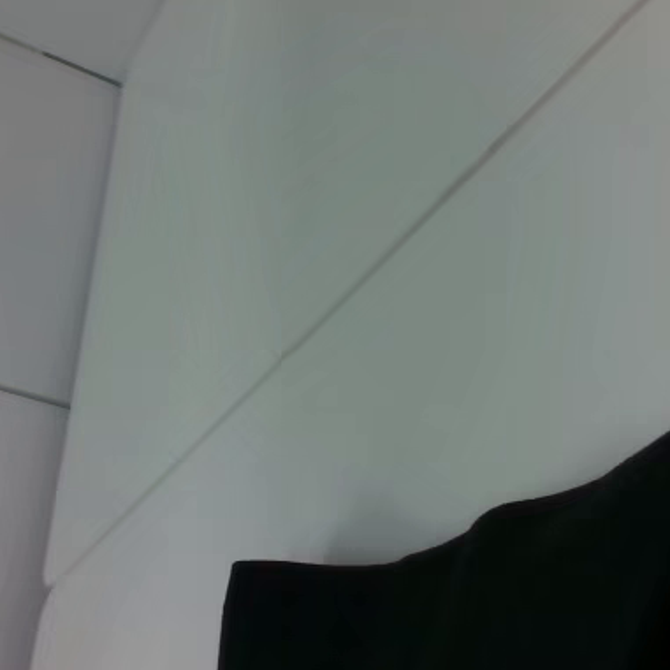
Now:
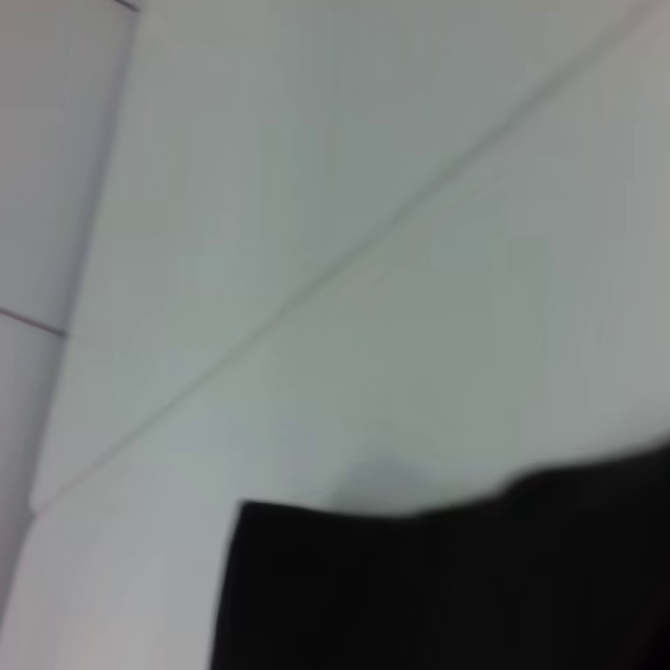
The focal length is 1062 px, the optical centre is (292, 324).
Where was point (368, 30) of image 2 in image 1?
[332, 91]
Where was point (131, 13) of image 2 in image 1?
[114, 89]
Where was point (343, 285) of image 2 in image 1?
[324, 338]
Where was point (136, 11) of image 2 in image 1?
[119, 87]
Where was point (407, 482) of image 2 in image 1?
[393, 525]
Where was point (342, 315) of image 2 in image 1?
[324, 367]
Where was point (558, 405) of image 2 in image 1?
[526, 437]
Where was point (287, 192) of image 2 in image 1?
[268, 251]
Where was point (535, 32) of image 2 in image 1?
[482, 82]
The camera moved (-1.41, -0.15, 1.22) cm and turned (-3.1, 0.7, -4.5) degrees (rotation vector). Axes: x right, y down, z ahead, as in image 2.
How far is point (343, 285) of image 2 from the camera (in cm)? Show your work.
Match in image 1: (324, 338)
Lens distortion: small
With the camera's turn undone = (324, 338) rotated by (3.1, -0.7, 4.5) degrees = (312, 283)
Disparity in x = 312 - 343 = -31 px
Pixels from centre = 312 - 292 = 20 px
Depth = (focal length · move right - pixels from centre · move ahead) / disparity = (1062 · (-1.41) - 20 · 1.22) / (-31) = (-1497.42 - 24.4) / (-31) = -1521.82 / (-31) = 49.1 cm
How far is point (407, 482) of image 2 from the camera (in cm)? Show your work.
Match in image 1: (393, 525)
Lens distortion: small
With the camera's turn undone = (393, 525) rotated by (3.1, -0.7, 4.5) degrees = (365, 473)
Disparity in x = 365 - 407 = -42 px
Pixels from centre = 365 - 292 = 73 px
Depth = (focal length · move right - pixels from centre · move ahead) / disparity = (1062 · (-1.41) - 73 · 1.22) / (-42) = (-1497.42 - 89.06) / (-42) = -1586.48 / (-42) = 37.8 cm
